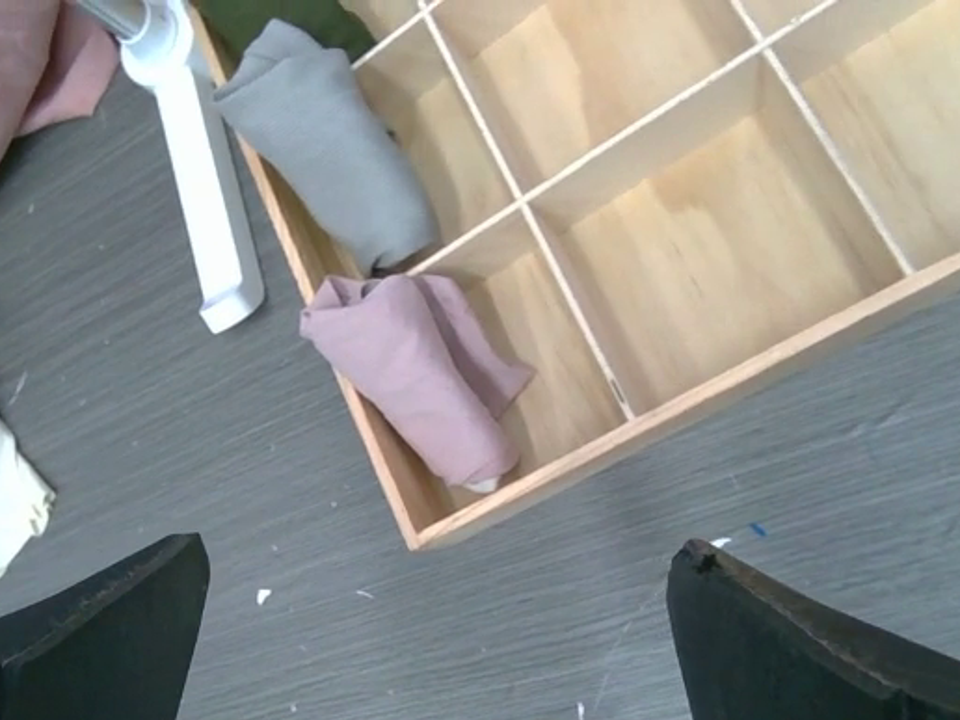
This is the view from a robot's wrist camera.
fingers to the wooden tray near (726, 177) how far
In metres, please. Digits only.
0.277

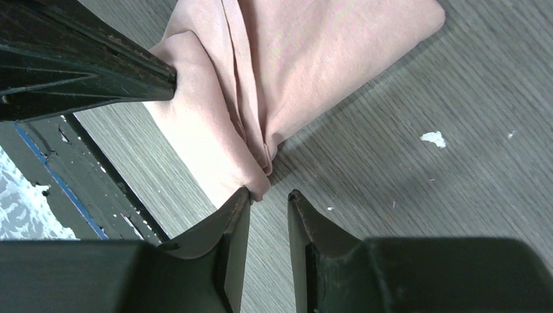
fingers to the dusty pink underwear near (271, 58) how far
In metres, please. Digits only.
0.068

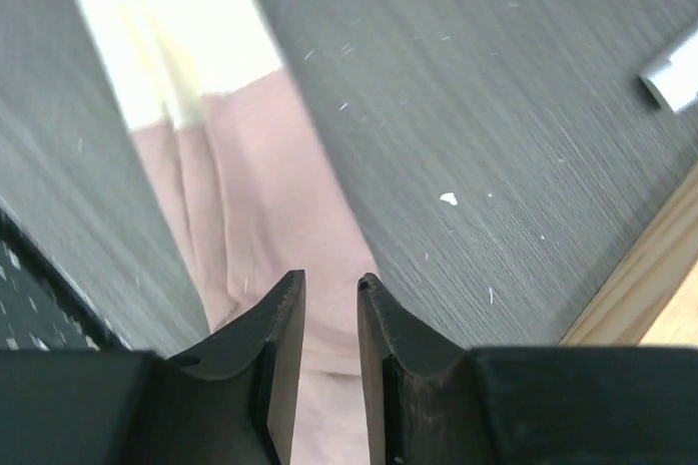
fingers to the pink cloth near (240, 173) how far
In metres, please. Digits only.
0.102

